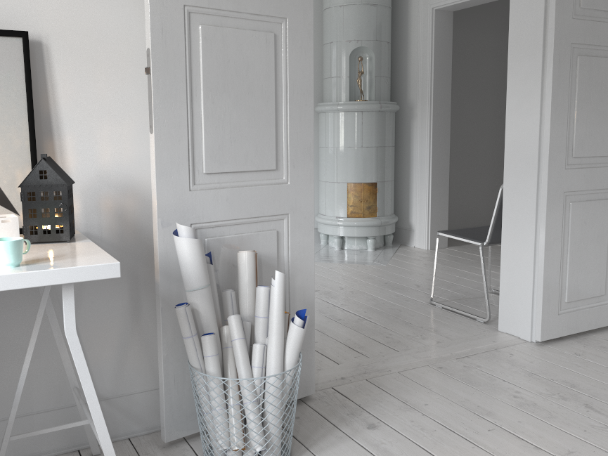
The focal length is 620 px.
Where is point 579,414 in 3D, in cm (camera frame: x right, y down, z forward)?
(105, 71, 242)

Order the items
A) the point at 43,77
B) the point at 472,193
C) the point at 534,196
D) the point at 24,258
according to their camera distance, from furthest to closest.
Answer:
the point at 472,193 → the point at 534,196 → the point at 43,77 → the point at 24,258

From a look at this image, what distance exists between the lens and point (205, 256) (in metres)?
2.11

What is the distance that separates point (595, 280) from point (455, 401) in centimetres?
129

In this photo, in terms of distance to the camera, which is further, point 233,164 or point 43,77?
point 233,164

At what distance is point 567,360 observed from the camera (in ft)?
9.80

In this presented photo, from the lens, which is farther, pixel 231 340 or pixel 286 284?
pixel 286 284

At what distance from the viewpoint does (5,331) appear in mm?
1983

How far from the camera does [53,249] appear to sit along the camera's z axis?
162 cm

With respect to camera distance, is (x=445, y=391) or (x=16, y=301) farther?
(x=445, y=391)

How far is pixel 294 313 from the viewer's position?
243cm

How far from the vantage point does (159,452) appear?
6.97 feet

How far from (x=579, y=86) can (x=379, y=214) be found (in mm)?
2724

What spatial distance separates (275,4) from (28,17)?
2.73 ft

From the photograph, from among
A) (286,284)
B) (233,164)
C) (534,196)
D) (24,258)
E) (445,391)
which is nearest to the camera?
(24,258)

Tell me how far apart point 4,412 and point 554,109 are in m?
2.66

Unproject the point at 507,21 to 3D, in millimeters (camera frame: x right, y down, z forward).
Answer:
(2269, -2303, 6975)

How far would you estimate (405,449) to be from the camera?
2157 millimetres

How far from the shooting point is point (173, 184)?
80.5 inches

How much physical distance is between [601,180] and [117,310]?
2.50 metres

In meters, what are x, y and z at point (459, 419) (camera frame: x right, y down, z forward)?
(0.58, 0.72, 2.38)

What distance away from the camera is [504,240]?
3335mm

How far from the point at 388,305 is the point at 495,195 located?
381 centimetres
